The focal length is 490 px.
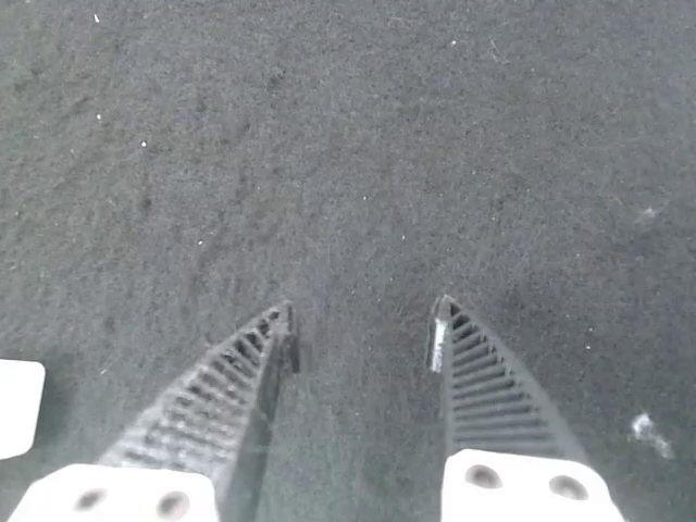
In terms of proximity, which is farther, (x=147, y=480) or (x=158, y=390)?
(x=158, y=390)

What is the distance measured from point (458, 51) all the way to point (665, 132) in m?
0.07

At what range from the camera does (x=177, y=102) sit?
0.19 meters

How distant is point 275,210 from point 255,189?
11mm

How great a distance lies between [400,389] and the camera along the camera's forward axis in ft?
0.50

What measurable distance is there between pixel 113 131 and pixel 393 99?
0.10 m

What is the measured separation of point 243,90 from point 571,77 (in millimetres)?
118

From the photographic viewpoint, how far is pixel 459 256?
6.37 inches

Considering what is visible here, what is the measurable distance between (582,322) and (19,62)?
231mm

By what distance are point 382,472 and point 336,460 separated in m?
0.01

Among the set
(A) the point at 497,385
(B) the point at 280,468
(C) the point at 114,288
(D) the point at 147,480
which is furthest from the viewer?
(C) the point at 114,288

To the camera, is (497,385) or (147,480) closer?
(147,480)

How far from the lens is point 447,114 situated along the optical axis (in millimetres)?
175

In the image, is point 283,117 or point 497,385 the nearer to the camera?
point 497,385

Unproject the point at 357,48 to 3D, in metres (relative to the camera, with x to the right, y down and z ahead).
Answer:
(0.006, -0.077, 0.185)

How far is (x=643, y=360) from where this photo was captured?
14.8 cm

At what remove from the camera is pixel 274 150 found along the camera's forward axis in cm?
17.8

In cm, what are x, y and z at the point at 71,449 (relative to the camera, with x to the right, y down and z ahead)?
(-8.7, 6.3, 16.0)

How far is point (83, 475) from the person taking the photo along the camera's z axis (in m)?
0.07

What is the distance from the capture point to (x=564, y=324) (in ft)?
0.50

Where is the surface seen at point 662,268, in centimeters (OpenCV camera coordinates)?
(9.9, 0.5, 15.4)

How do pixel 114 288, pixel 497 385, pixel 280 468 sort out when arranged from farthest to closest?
1. pixel 114 288
2. pixel 280 468
3. pixel 497 385

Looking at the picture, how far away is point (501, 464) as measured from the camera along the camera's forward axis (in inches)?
3.02
